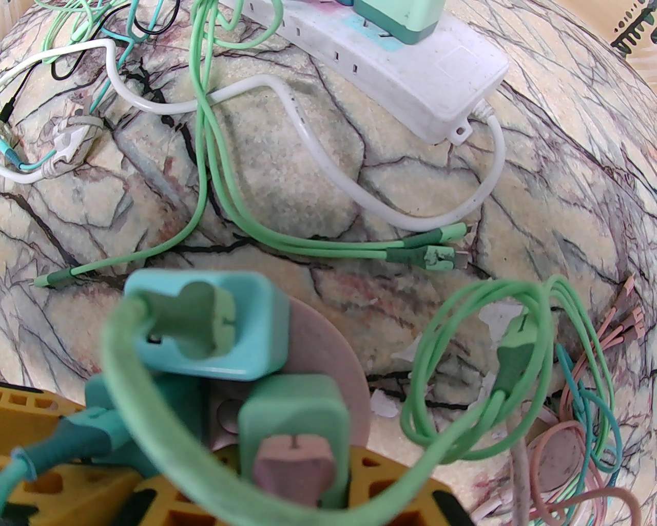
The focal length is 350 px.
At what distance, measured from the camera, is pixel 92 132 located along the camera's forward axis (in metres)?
0.15

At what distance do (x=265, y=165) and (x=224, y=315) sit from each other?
0.11 m

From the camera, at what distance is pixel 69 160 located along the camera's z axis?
15.4 cm

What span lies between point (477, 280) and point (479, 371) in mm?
44

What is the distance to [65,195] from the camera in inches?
6.63

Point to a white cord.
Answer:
(308, 138)

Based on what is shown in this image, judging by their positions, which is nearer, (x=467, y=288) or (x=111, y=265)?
(x=467, y=288)

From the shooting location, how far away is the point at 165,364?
0.08 metres

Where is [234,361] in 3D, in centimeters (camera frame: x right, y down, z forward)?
(-1.4, 2.2, 7.7)

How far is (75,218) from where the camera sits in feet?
0.54

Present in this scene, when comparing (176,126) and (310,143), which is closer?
(310,143)

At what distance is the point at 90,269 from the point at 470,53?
0.23 m

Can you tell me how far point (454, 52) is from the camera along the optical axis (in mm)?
136

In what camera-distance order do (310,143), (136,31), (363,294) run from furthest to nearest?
(136,31) → (363,294) → (310,143)

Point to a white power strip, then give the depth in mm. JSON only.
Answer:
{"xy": [411, 82], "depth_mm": 134}

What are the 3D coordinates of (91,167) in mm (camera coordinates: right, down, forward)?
(-122, -59, 170)

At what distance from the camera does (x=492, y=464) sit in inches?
5.20

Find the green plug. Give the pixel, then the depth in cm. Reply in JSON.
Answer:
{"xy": [293, 416], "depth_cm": 6.8}

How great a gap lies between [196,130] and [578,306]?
8.82 inches

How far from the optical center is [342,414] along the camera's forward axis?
2.72 inches
